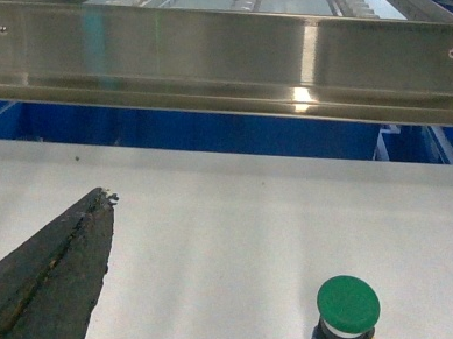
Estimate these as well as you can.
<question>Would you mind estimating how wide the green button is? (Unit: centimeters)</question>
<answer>My estimate is 3.7 cm.</answer>
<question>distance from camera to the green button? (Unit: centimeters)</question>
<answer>It's roughly 27.9 cm from the lens.</answer>
